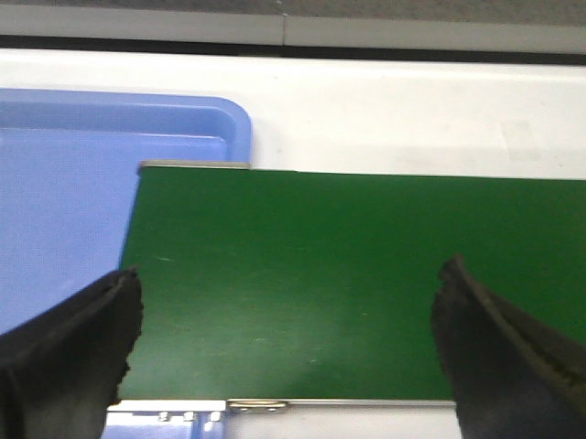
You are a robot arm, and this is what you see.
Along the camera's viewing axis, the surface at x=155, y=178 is 31.2 centimeters out.
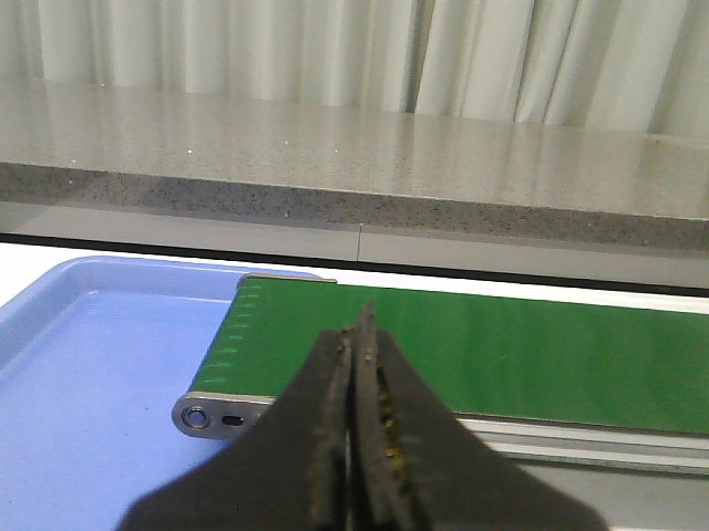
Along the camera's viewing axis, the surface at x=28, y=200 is 60.5 centimeters out.
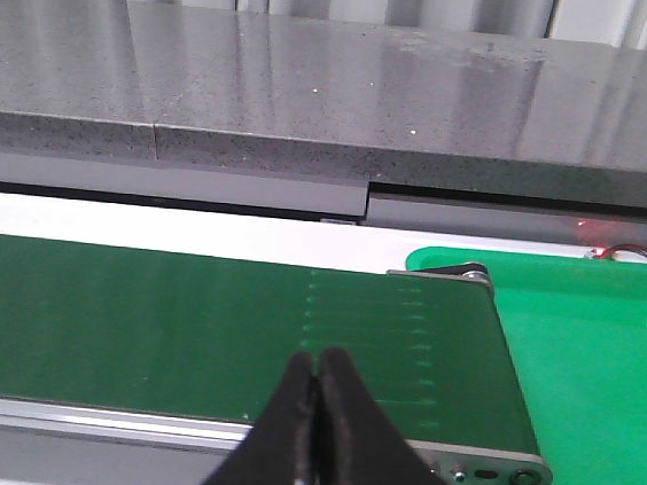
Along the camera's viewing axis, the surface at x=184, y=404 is 30.5 centimeters out.
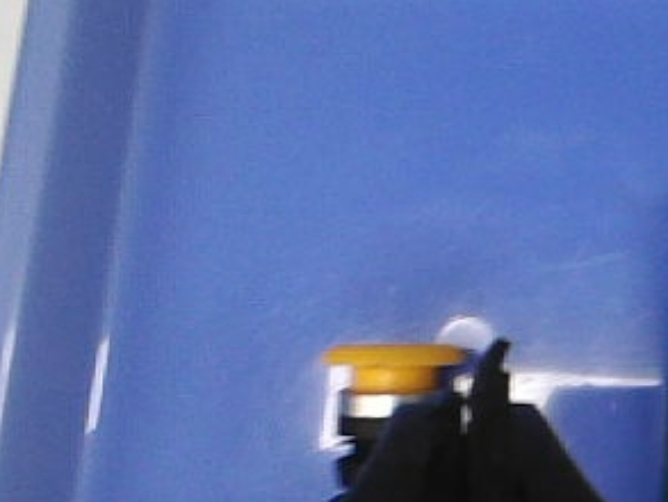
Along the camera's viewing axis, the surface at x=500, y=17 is 31.6 centimeters out.
